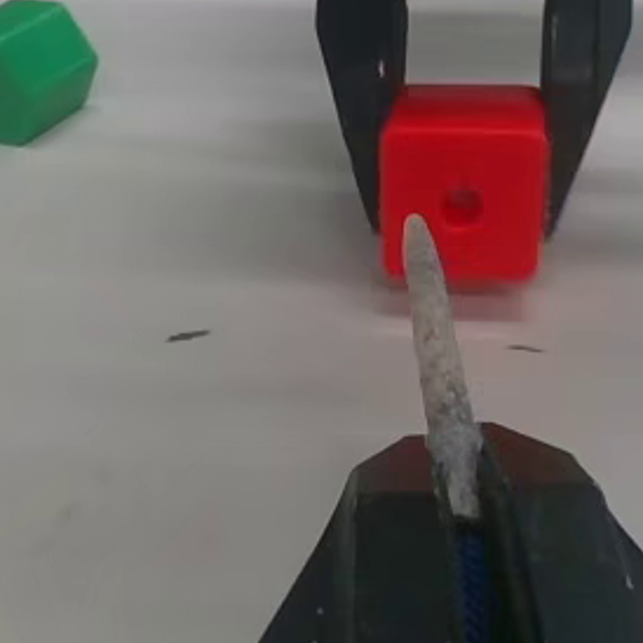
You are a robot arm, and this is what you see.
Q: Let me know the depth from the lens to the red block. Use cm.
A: 16.2 cm
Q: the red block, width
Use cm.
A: 3.0 cm
